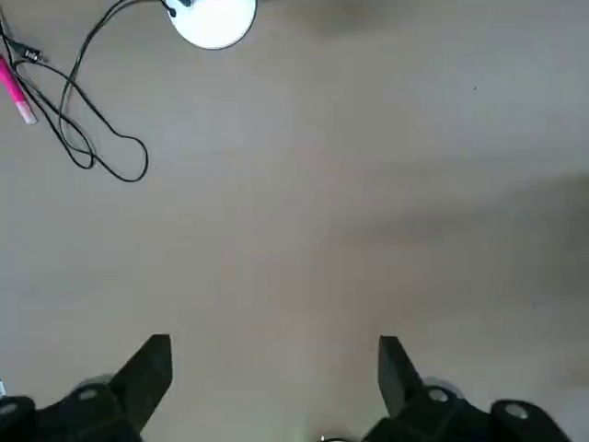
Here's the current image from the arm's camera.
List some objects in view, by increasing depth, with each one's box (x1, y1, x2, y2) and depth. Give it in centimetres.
white round disc: [167, 0, 257, 50], 55.5 cm
black cable: [0, 0, 176, 183], 62.1 cm

